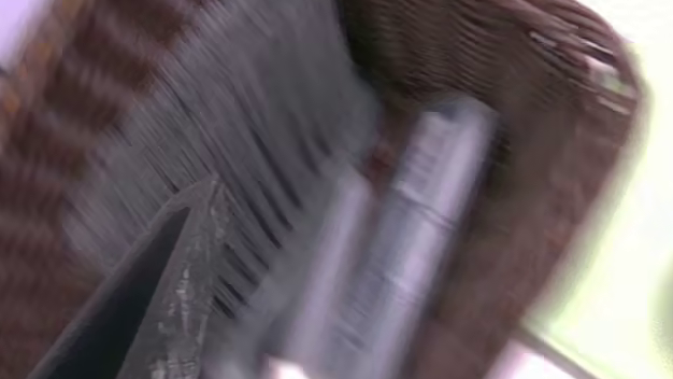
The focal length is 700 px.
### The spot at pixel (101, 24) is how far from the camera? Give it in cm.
26.9

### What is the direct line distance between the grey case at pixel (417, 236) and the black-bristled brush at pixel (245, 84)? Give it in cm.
8.6

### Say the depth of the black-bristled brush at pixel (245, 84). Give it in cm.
23.3

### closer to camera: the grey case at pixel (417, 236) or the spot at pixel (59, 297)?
grey case at pixel (417, 236)

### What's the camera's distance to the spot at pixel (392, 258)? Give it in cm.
26.4

